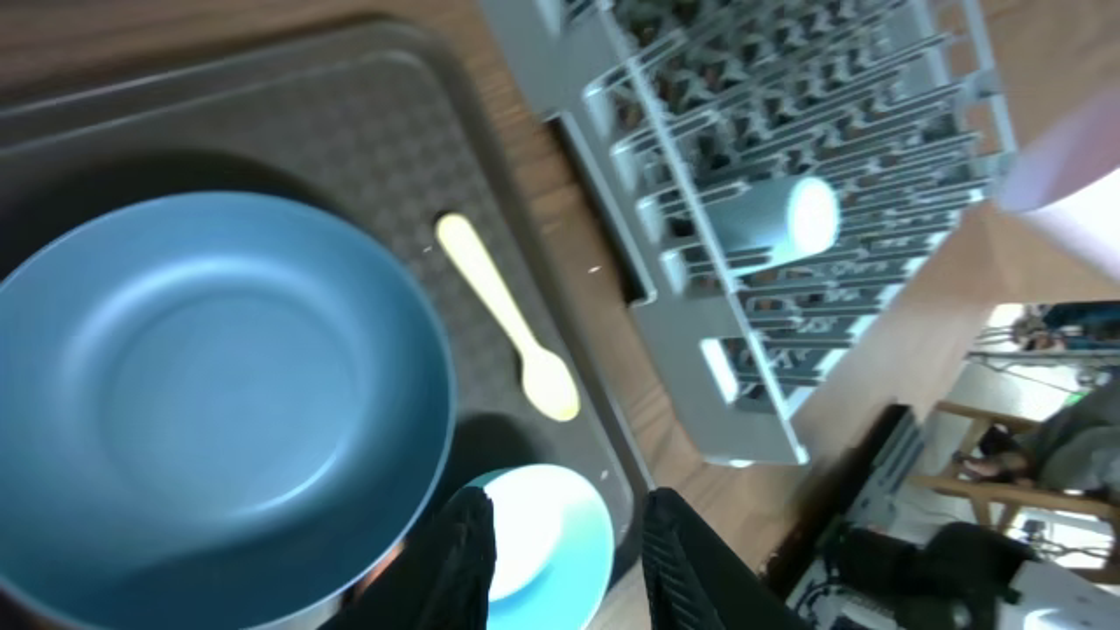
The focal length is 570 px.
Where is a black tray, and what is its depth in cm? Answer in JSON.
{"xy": [333, 119], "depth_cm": 33.6}
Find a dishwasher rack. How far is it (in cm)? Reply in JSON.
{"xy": [868, 81], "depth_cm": 55.8}
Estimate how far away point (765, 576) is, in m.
0.521
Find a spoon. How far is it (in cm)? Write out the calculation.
Location: (550, 391)
Edges: (451, 213), (568, 419)
Size in pixels = √((568 − 451)² + (419 − 213)²) = 237 px
Physical size ≈ 16.3 cm
Distance from the camera = focal length × physical size / size in pixels = 570 × 16.3 / 237 = 39.2 cm
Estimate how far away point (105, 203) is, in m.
0.277
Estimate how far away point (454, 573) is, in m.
0.079
